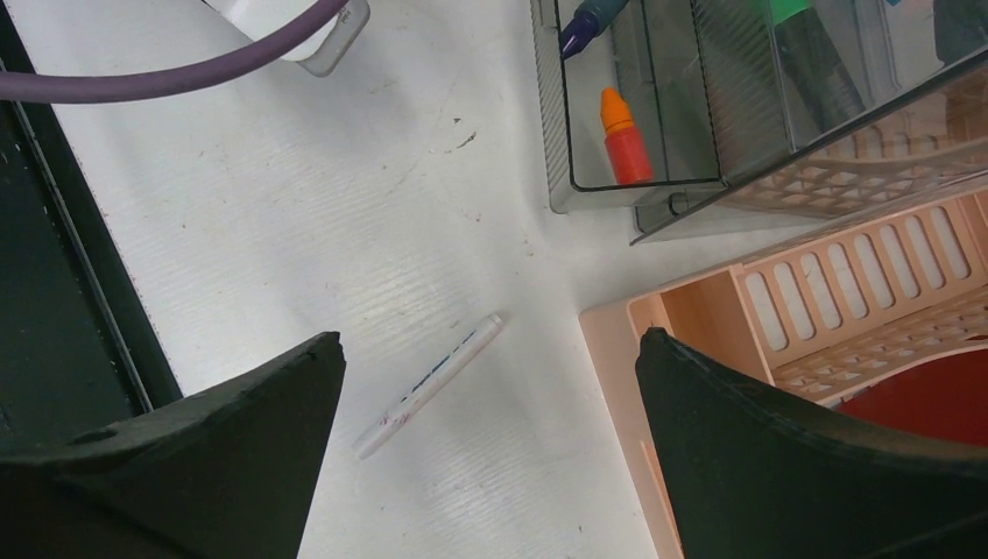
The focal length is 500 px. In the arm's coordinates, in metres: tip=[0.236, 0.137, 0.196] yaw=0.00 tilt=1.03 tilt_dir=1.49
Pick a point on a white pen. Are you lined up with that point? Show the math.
White pen: at (478, 338)
Going straight down, the gripper lands at: (460, 352)
Error right in the image ≈ 0.011 m
Error up in the image ≈ 0.009 m
Image right, in the arm's axes = (cos(yaw), sin(yaw)) = (cos(0.00), sin(0.00)) = (1.000, 0.000)
Image up, in the arm's axes = (-sin(yaw), cos(yaw)) = (0.000, 1.000)
Move = error right × image right + error up × image up = 0.011 × (1.000, 0.000) + 0.009 × (0.000, 1.000) = (0.011, 0.009) m
Goal = tip + move = (0.236, 0.137) + (0.011, 0.009) = (0.247, 0.146) m
Length of the move = √(0.011² + 0.009²) = 0.014 m
Lined up (within 0.02 m)? 0.014 < 0.02, so yes
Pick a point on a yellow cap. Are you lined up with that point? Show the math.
Yellow cap: at (615, 111)
Going straight down, the gripper lands at: (460, 352)
Error right in the image ≈ 0.084 m
Error up in the image ≈ 0.134 m
Image right, in the arm's axes = (cos(yaw), sin(yaw)) = (cos(0.00), sin(0.00)) = (1.000, 0.000)
Image up, in the arm's axes = (-sin(yaw), cos(yaw)) = (0.000, 1.000)
Move = error right × image right + error up × image up = 0.084 × (1.000, 0.000) + 0.134 × (0.000, 1.000) = (0.084, 0.134) m
Goal = tip + move = (0.236, 0.137) + (0.084, 0.134) = (0.320, 0.271) m
Length of the move = √(0.084² + 0.134²) = 0.158 m
Lined up (within 0.02 m)? 0.158 ≥ 0.02, so no
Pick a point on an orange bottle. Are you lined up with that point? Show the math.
Orange bottle: at (626, 142)
Going straight down, the gripper lands at: (460, 352)
Error right in the image ≈ 0.088 m
Error up in the image ≈ 0.115 m
Image right, in the arm's axes = (cos(yaw), sin(yaw)) = (cos(0.00), sin(0.00)) = (1.000, 0.000)
Image up, in the arm's axes = (-sin(yaw), cos(yaw)) = (0.000, 1.000)
Move = error right × image right + error up × image up = 0.088 × (1.000, 0.000) + 0.115 × (0.000, 1.000) = (0.088, 0.115) m
Goal = tip + move = (0.236, 0.137) + (0.088, 0.115) = (0.324, 0.252) m
Length of the move = √(0.088² + 0.115²) = 0.145 m
Lined up (within 0.02 m)? 0.145 ≥ 0.02, so no
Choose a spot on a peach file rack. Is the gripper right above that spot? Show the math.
Peach file rack: at (852, 303)
Going straight down, the gripper lands at: (460, 352)
Error right in the image ≈ 0.289 m
Error up in the image ≈ 0.034 m
Image right, in the arm's axes = (cos(yaw), sin(yaw)) = (cos(0.00), sin(0.00)) = (1.000, 0.000)
Image up, in the arm's axes = (-sin(yaw), cos(yaw)) = (0.000, 1.000)
Move = error right × image right + error up × image up = 0.289 × (1.000, 0.000) + 0.034 × (0.000, 1.000) = (0.289, 0.034) m
Goal = tip + move = (0.236, 0.137) + (0.289, 0.034) = (0.525, 0.171) m
Length of the move = √(0.289² + 0.034²) = 0.291 m
Lined up (within 0.02 m)? 0.291 ≥ 0.02, so no
